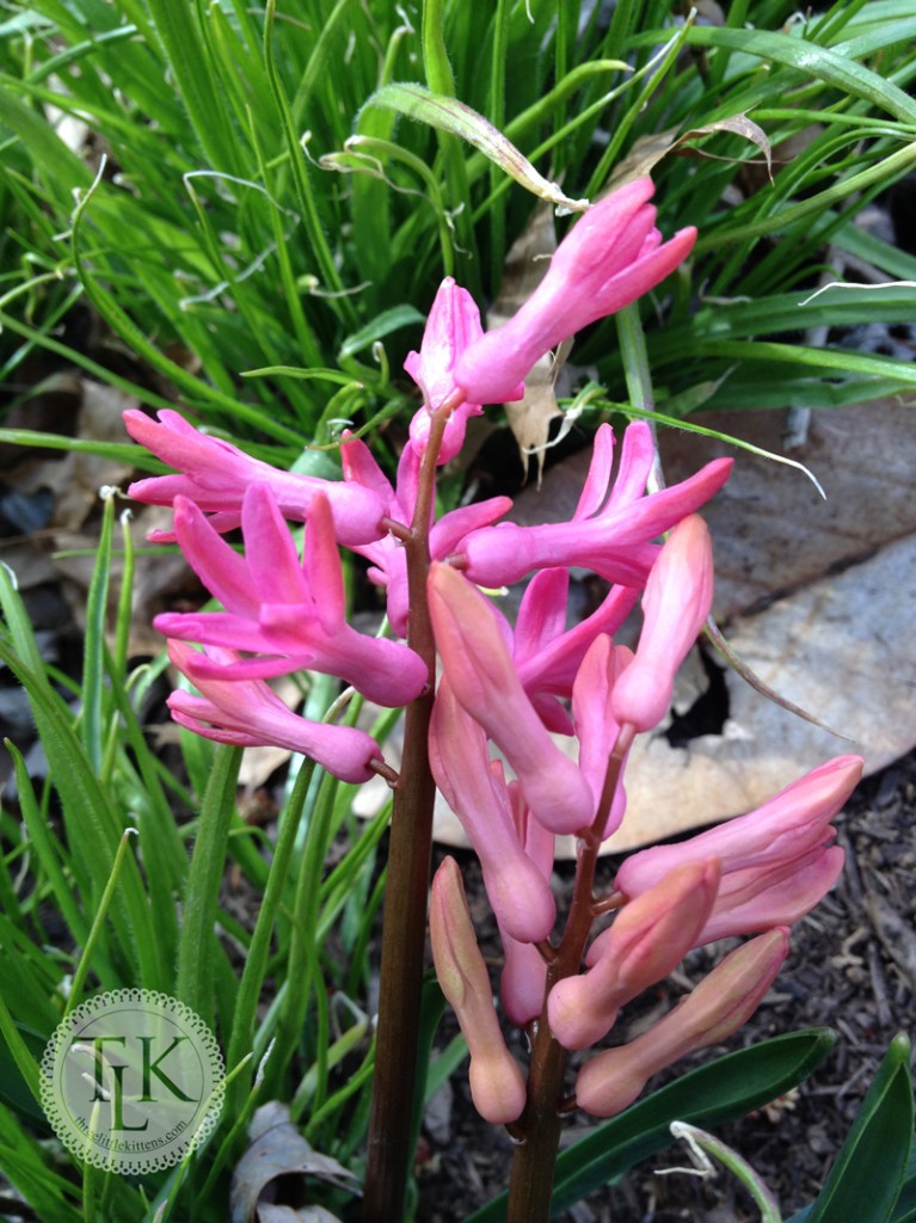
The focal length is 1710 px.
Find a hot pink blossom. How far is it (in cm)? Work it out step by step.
Position in the image: (286, 602)
Endpoints: (174, 521), (412, 698)
Span in the image = √((412 − 174)² + (698 − 521)²) = 297 px
True span ≈ 2.9 cm
Distance = focal length × true span ÷ span in the image = 1710 × 2.9 ÷ 297 = 16.7 cm
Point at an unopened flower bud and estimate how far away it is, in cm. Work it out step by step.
Position in the image: (473, 1000)
Endpoints: (440, 867), (505, 1122)
Span in the image = √((505 − 440)² + (1122 − 867)²) = 263 px
True span ≈ 2.9 cm
Distance = focal length × true span ÷ span in the image = 1710 × 2.9 ÷ 263 = 18.9 cm
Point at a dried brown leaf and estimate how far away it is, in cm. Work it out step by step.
Position in the image: (688, 147)
Endpoints: (618, 165), (764, 133)
Span in the image = √((764 − 618)² + (165 − 133)²) = 149 px
True span ≈ 2.4 cm
Distance = focal length × true span ÷ span in the image = 1710 × 2.4 ÷ 149 = 27.5 cm
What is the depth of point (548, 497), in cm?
32.6
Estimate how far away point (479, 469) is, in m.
0.330
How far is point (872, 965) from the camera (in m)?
0.285
